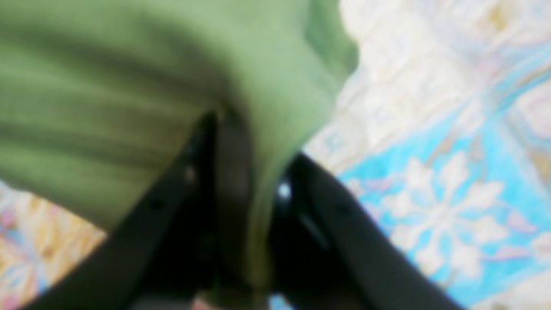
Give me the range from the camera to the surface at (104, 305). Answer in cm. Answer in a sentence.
Along the camera's viewing axis, the surface at (104, 305) is 5.8 cm out.

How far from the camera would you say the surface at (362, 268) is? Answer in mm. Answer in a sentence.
The surface at (362, 268) lies at roughly 68 mm from the camera.

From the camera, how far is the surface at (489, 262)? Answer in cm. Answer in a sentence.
The surface at (489, 262) lies at roughly 21.6 cm from the camera.

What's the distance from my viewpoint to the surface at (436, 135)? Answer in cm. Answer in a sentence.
In this image, the depth of the surface at (436, 135) is roughly 22.5 cm.

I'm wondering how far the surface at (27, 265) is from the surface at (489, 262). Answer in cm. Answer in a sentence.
Measured in 3D, the distance from the surface at (489, 262) to the surface at (27, 265) is 26.6 cm.

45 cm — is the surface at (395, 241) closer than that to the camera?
yes

